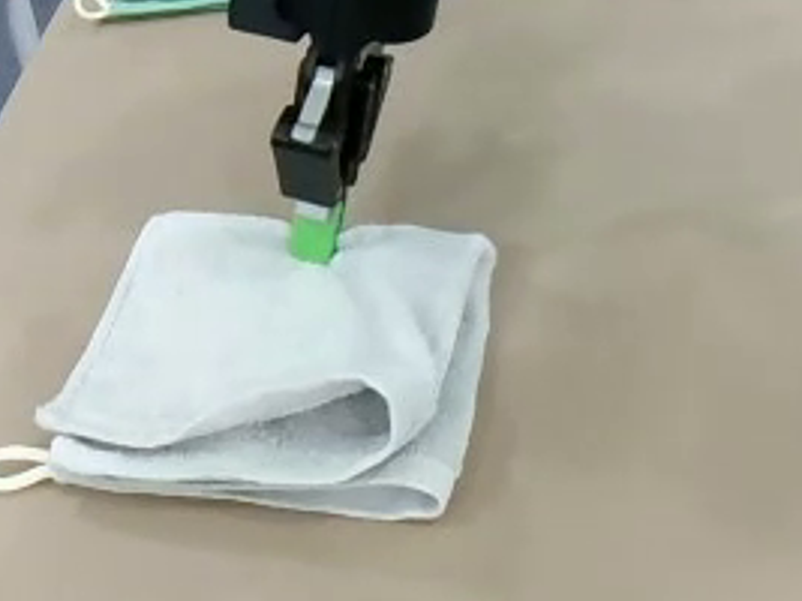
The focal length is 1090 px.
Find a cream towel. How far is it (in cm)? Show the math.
Pixel: (268, 362)
Opposite edges: (90, 339), (479, 382)
Apparent span = √((479 - 90)² + (382 - 339)²) = 391 px
True span ≈ 19.2 cm
Distance = focal length × true span / apparent span = 1090 × 19.2 / 391 = 53.5 cm
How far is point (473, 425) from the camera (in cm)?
48.5
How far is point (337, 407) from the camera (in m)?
0.493
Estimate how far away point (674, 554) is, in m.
0.430
